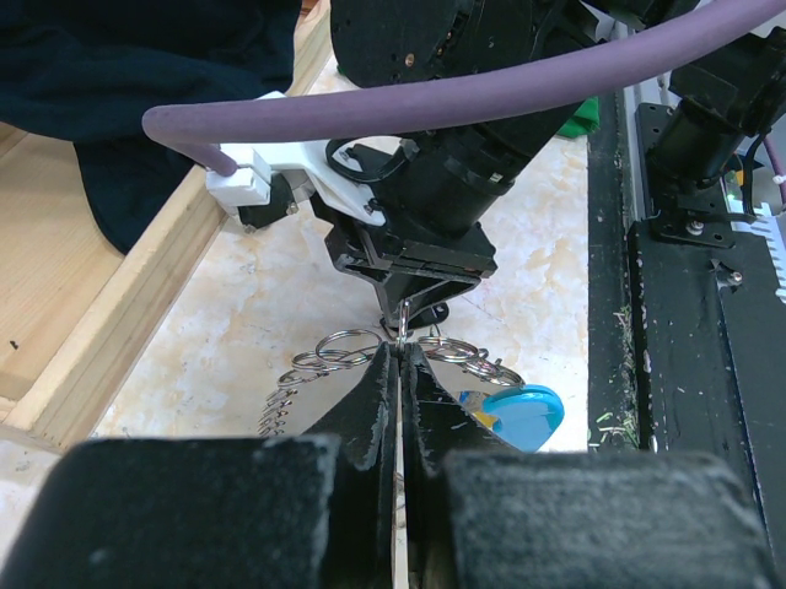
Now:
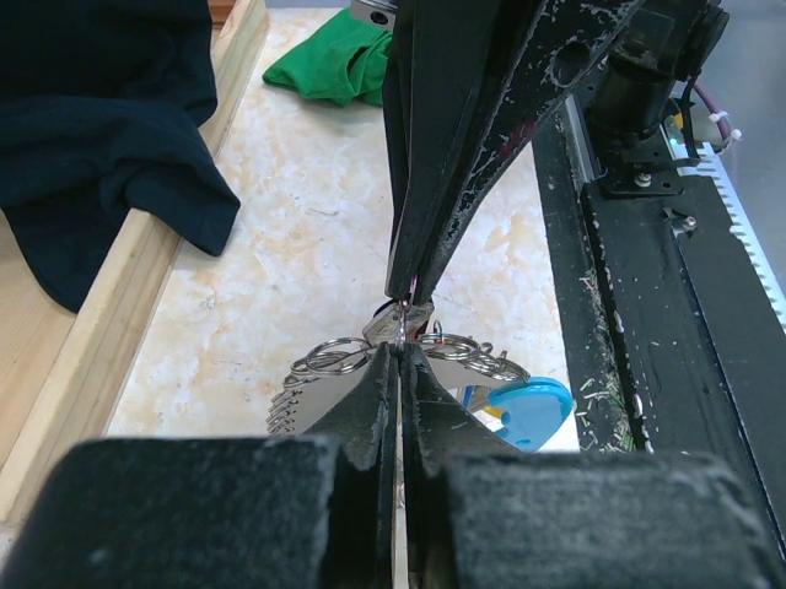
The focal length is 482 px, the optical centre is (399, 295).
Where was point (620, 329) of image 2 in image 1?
[647, 369]
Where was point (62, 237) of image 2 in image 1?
[124, 181]
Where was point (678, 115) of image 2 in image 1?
[740, 172]
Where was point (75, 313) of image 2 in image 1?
[124, 253]
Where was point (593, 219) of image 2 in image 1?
[638, 257]
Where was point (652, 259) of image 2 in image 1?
[691, 307]
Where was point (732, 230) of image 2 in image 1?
[778, 293]
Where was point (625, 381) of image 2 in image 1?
[644, 421]
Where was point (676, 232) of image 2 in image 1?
[719, 285]
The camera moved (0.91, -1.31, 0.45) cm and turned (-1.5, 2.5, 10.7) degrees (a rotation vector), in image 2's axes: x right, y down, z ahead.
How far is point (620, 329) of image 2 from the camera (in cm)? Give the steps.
Same point in image 1: (647, 369)
Lens distortion: small
With the camera's turn undone = (647, 369) rotated by (1.5, -2.5, -10.7) degrees = (628, 311)
Parallax in y = 311 - 329 = -18 px
Pixels from centre = 311 - 295 = 16 px
Depth = (focal length · move down - pixels from centre · move ahead) / parallax = (482 · (-1.31) - 16 · 0.45) / (-18) = (-631.42 - 7.2) / (-18) = -638.62 / (-18) = 35.5 cm
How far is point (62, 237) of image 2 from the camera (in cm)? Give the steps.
Same point in image 1: (124, 181)
Lens distortion: small
With the camera's turn undone = (124, 181) rotated by (1.5, -2.5, -10.7) degrees = (76, 221)
Parallax in y = 221 - 237 = -16 px
Pixels from centre = 221 - 295 = -74 px
Depth = (focal length · move down - pixels from centre · move ahead) / parallax = (482 · (-1.31) - (-74) · 0.45) / (-16) = (-631.42 - (-33.3)) / (-16) = -598.12 / (-16) = 37.4 cm
